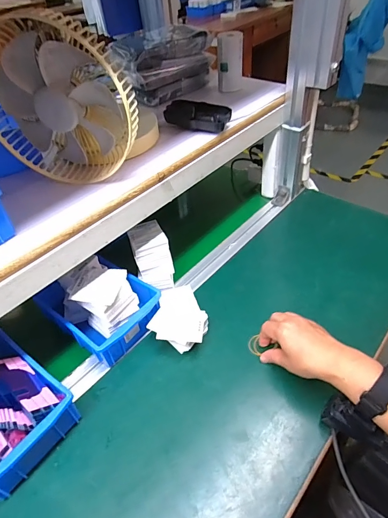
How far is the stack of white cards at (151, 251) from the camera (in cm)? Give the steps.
Opposite edges: (143, 222), (162, 290)
True size: about 12.4 cm
Size in the image = sqrt((162 - 143)^2 + (290 - 222)^2) = 71 px
Focal length: about 340 px
Distance from the camera = focal length * true size / size in the image = 340 * 12.4 / 71 = 59.4 cm
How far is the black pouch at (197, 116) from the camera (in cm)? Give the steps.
Opposite edges: (163, 111), (230, 120)
True size: about 11.3 cm
Size in the image = sqrt((230 - 163)^2 + (120 - 111)^2) = 68 px
Distance from the camera = focal length * true size / size in the image = 340 * 11.3 / 68 = 56.5 cm
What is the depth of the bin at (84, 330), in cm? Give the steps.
Opposite edges: (51, 284), (127, 351)
True size: about 16.4 cm
Size in the image = sqrt((127 - 51)^2 + (351 - 284)^2) = 101 px
Distance from the camera = focal length * true size / size in the image = 340 * 16.4 / 101 = 55.2 cm
